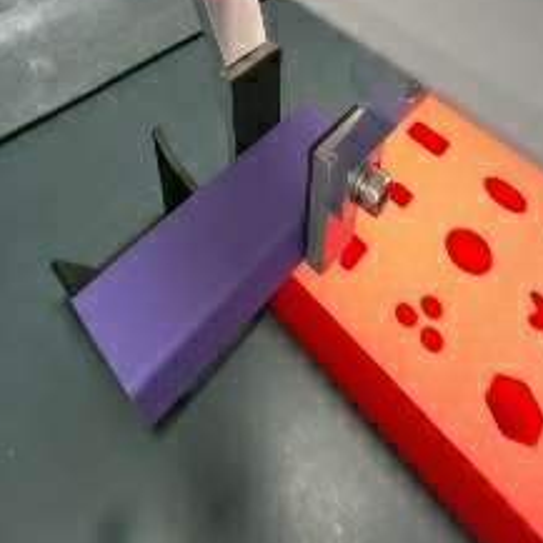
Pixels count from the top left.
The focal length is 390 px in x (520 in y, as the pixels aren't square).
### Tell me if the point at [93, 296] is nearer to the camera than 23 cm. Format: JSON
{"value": true}

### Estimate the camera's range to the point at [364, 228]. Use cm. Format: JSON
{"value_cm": 30}

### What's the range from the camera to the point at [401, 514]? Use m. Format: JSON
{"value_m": 0.25}

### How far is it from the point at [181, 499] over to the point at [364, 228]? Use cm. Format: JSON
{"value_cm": 19}

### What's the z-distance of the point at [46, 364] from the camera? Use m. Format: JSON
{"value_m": 0.28}

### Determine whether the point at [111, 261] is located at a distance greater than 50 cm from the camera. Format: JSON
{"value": false}

